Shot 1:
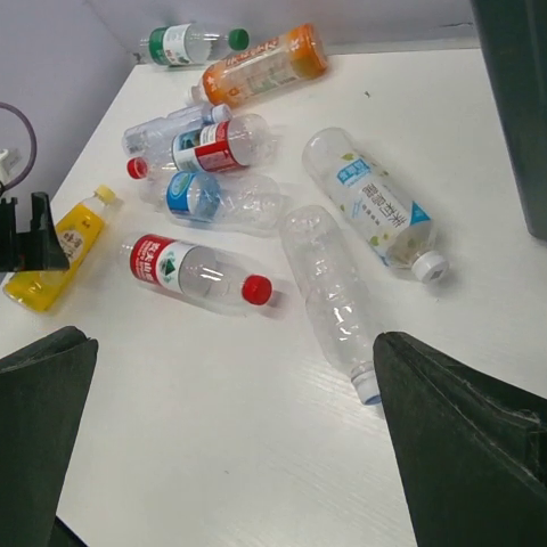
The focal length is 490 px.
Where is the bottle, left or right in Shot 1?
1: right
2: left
1
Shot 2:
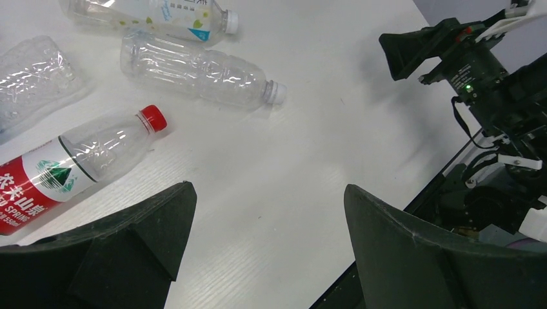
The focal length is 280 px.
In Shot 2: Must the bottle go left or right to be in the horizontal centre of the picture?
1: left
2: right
2
